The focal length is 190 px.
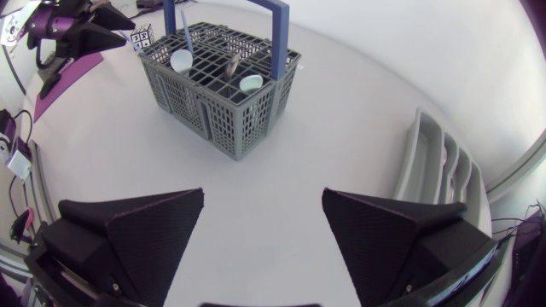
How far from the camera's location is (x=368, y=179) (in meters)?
0.290

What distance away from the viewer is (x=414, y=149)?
272 millimetres

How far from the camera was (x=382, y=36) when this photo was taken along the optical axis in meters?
0.476

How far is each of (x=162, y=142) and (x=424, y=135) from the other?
56.8cm

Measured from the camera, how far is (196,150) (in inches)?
11.40

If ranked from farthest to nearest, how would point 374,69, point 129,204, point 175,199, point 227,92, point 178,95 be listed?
point 374,69
point 178,95
point 227,92
point 175,199
point 129,204

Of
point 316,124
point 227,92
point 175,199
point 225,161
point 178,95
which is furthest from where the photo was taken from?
point 316,124

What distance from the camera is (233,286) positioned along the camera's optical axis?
7.41 inches

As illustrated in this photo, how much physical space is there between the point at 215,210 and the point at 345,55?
0.565 m

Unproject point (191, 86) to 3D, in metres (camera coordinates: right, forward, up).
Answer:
(-0.082, 0.200, 0.064)

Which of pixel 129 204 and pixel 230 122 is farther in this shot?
pixel 230 122

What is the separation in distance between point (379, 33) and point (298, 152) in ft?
1.706

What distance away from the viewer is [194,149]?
0.952 feet

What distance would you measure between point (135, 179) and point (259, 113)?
0.215m

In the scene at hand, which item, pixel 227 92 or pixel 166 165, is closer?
pixel 227 92

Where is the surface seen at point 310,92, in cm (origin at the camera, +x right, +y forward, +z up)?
(9.5, 39.4, 10.8)

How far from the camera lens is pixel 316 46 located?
529 millimetres

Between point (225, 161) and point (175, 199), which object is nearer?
point (175, 199)

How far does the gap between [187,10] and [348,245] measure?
958mm

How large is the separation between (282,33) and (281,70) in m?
0.047

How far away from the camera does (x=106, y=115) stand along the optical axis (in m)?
0.309

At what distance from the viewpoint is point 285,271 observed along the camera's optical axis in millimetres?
205

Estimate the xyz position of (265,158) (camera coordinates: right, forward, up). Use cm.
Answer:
(0.1, 29.5, -2.2)
